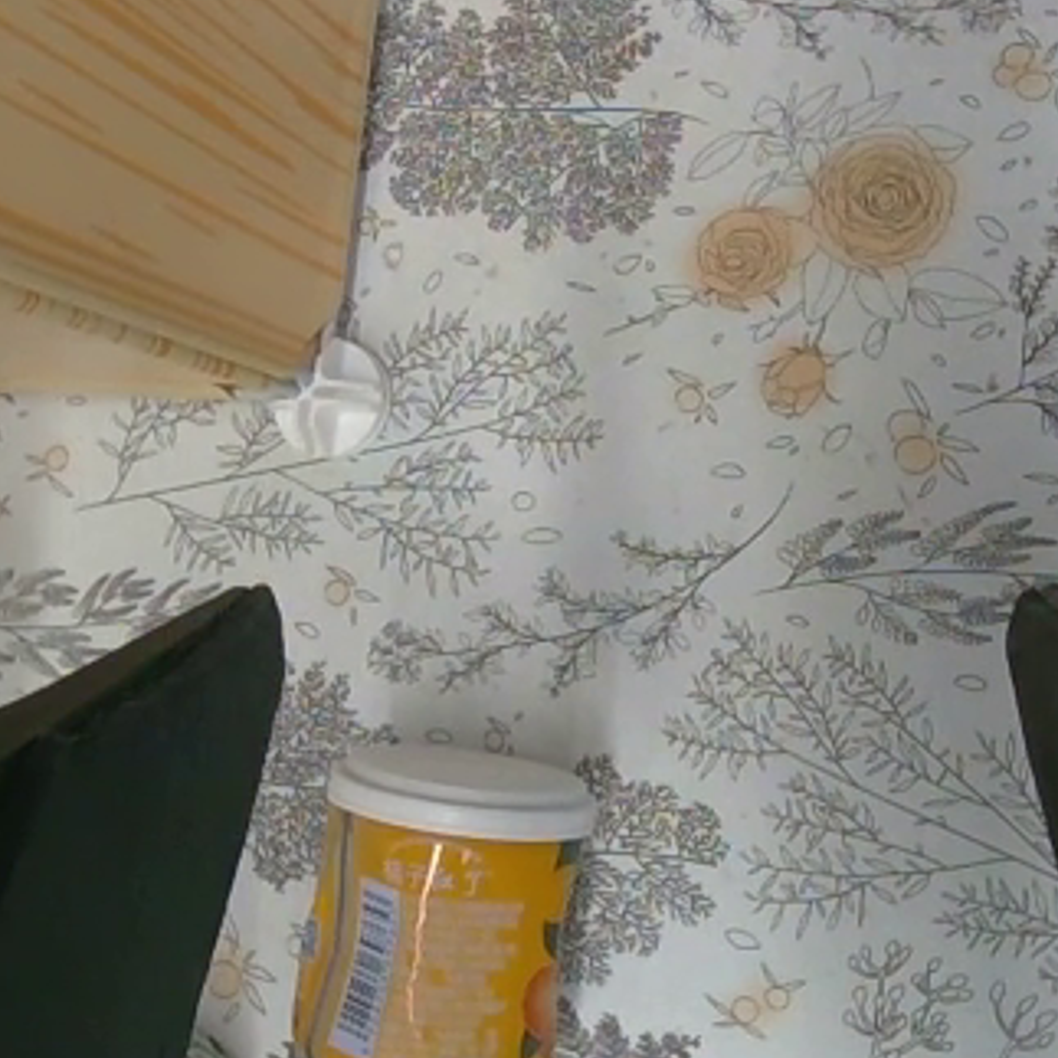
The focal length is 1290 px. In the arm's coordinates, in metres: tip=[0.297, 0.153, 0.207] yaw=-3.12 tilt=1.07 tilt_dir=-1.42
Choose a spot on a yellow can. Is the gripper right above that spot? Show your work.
Yellow can: pixel (450, 846)
Where the gripper would land: (834, 653)
Error right in the image ≈ -0.080 m
Error up in the image ≈ -0.043 m
Image right, in the arm's axes = (cos(yaw), sin(yaw)) = (cos(-3.12), sin(-3.12)) = (-1.000, -0.022)
Image up, in the arm's axes = (-sin(yaw), cos(yaw)) = (0.022, -1.000)
Move = error right · image right + error up · image up = -0.080 · (-1.000, -0.022) + (-0.043) · (0.022, -1.000) = (0.079, 0.045) m
Target = tip + move = (0.297, 0.153) + (0.079, 0.045) = (0.376, 0.198) m
Distance to move = √(0.079² + 0.045²) = 0.091 m
Lined up (within 0.02 m)? 0.091 ≥ 0.02, so no
